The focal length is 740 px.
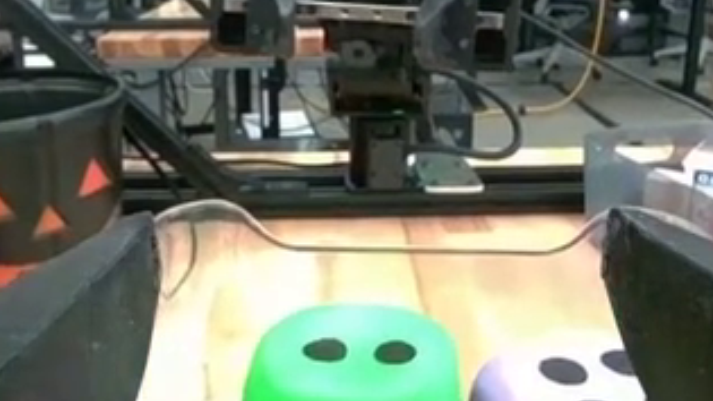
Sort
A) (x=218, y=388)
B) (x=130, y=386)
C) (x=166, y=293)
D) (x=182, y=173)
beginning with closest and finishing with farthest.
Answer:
(x=130, y=386), (x=218, y=388), (x=166, y=293), (x=182, y=173)

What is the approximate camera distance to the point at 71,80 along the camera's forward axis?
1.753ft

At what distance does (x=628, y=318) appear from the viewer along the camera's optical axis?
10.3 cm

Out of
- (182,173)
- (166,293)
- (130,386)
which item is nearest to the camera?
(130,386)

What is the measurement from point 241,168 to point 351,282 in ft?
0.627

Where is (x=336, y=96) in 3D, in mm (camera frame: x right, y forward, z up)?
(-18, 608, 88)

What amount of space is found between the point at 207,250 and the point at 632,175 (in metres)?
0.314

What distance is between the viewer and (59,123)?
0.406 m

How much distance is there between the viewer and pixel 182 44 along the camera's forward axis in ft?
5.103

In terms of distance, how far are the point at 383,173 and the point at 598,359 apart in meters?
0.348

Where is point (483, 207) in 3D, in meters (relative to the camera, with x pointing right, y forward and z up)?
(0.105, 0.622, -0.004)

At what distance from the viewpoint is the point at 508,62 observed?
44.9 centimetres

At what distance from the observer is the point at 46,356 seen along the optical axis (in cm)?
7.2

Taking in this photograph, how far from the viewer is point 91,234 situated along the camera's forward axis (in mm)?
455

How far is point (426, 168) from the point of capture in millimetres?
659

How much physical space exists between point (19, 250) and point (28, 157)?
0.058 metres

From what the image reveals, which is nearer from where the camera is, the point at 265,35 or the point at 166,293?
the point at 265,35

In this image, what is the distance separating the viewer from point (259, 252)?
1.839 ft

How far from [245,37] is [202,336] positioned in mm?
183

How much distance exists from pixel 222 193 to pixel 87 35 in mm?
1169

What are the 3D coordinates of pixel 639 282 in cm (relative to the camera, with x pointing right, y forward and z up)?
(3.7, 10.0, -1.0)

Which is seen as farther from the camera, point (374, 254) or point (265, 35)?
point (374, 254)

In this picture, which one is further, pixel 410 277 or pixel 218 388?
pixel 410 277
